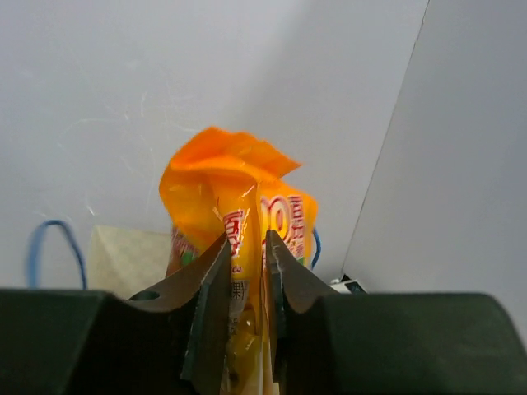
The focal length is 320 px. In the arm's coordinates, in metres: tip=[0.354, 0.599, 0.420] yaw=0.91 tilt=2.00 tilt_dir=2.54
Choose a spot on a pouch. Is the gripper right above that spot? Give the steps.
Pouch: pixel (222, 193)
Where the gripper would land: (250, 238)
Error right in the image ≈ -0.013 m
Error up in the image ≈ -0.008 m (as if seen from straight overhead; perspective puts the point's pixel above the landing spot)
Image right, in the arm's axes = (cos(yaw), sin(yaw)) = (cos(0.91), sin(0.91)) = (0.614, 0.790)
Image up, in the arm's axes = (-sin(yaw), cos(yaw)) = (-0.790, 0.614)
Move = error right * image right + error up * image up = -0.013 * (0.614, 0.790) + (-0.008) * (-0.790, 0.614) = (-0.002, -0.015) m
Goal = tip + move = (0.354, 0.599) + (-0.002, -0.015) = (0.352, 0.584) m
Length of the move = sqrt((-0.002)^2 + (-0.015)^2) = 0.015 m
Lined up (within 0.02 m)? 0.015 < 0.02, so yes
